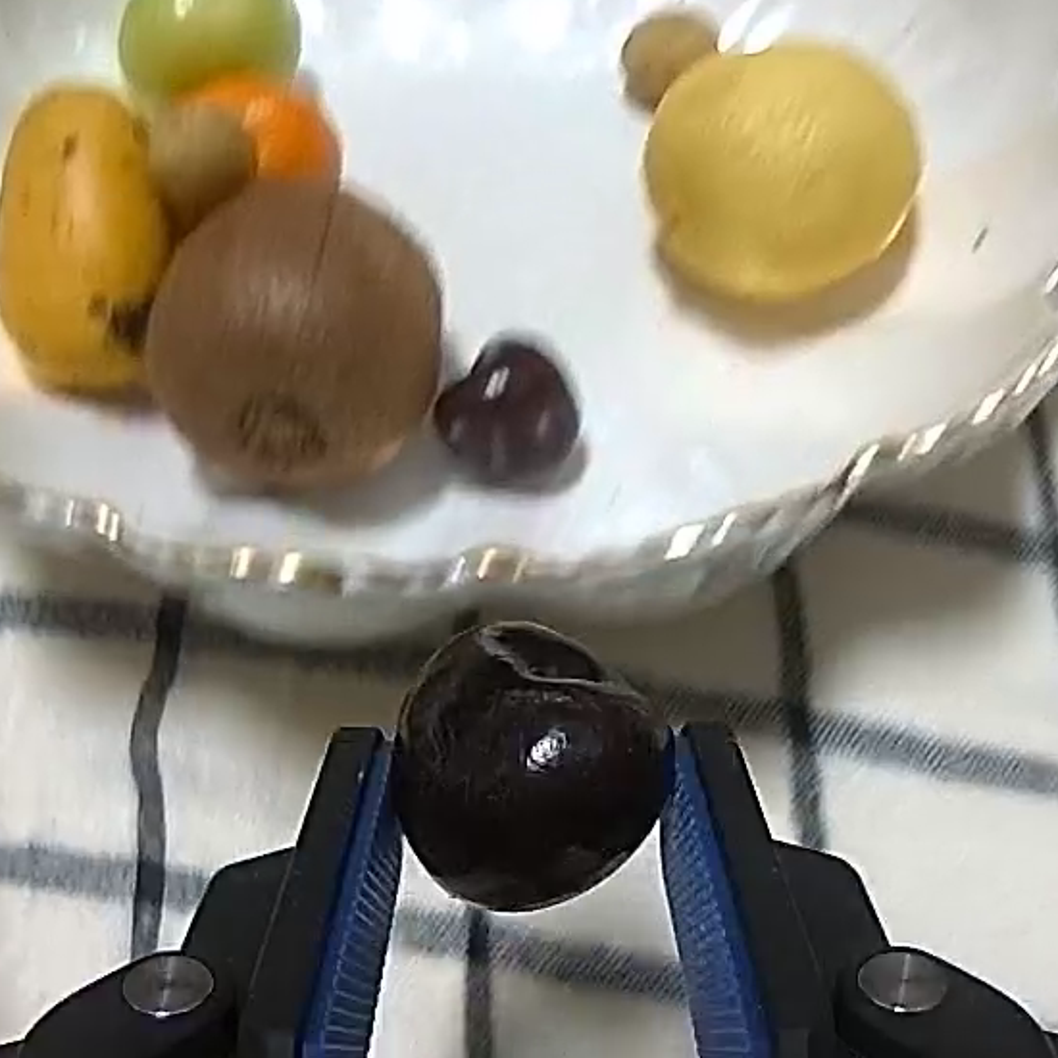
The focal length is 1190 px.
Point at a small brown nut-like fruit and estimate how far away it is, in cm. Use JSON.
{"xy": [643, 58], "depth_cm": 29.2}
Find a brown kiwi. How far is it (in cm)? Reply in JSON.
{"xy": [301, 318], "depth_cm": 20.3}
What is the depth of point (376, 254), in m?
0.213
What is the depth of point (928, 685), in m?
0.214
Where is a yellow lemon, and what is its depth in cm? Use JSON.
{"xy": [781, 162], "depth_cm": 22.3}
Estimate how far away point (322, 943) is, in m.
0.084
